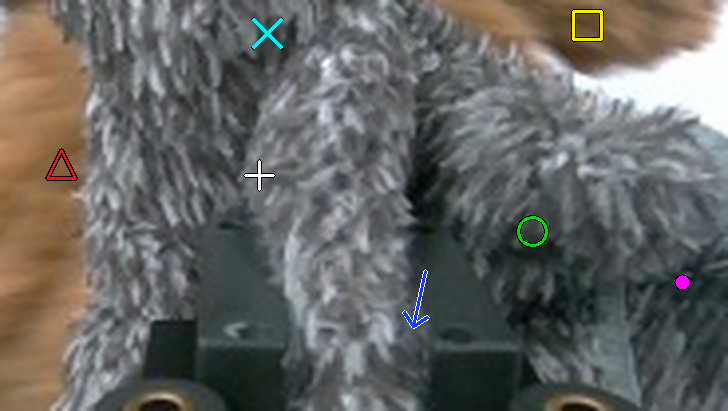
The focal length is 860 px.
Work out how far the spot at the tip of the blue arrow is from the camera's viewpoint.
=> 78 mm
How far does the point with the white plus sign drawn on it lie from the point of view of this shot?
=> 91 mm
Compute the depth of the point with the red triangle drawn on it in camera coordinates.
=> 149 mm
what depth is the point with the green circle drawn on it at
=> 96 mm
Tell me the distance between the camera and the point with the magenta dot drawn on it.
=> 106 mm
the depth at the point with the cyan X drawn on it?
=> 97 mm
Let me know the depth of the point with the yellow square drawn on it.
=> 179 mm
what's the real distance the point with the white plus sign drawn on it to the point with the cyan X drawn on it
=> 17 mm
